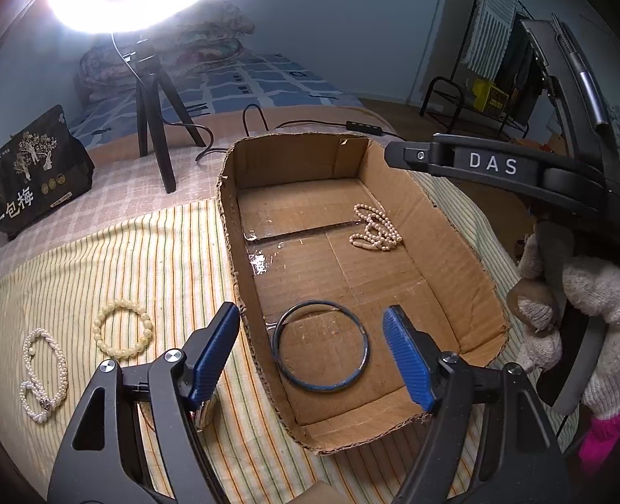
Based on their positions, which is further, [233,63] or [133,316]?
[233,63]

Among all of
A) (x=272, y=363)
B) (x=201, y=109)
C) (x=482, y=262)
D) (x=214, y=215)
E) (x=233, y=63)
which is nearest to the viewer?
(x=272, y=363)

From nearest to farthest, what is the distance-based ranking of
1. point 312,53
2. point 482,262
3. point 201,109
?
point 482,262, point 201,109, point 312,53

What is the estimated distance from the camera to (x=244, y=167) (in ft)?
0.804

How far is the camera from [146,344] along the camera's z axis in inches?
6.13

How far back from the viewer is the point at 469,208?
299 millimetres

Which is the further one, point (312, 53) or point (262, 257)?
point (312, 53)

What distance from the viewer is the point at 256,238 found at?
0.734 ft

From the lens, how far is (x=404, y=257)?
0.236 m

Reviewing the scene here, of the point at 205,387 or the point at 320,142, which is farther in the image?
the point at 320,142

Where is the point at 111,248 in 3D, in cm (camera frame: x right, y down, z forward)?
(-21.2, -0.2, 19.8)

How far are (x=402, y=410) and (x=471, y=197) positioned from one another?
3.769 feet

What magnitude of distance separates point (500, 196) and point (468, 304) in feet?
4.241

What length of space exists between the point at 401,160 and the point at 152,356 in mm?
230

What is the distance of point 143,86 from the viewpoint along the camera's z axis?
18.9 cm

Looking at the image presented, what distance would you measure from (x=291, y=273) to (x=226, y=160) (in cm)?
11.8

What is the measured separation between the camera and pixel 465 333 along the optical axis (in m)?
0.175

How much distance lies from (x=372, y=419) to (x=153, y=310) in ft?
0.614

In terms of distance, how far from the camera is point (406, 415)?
0.334ft

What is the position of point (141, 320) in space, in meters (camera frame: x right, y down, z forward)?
(-0.145, 0.060, 0.168)

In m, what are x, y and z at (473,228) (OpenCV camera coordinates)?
(0.222, -0.030, 0.277)

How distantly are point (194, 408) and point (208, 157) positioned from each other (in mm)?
331

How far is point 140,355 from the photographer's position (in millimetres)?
149
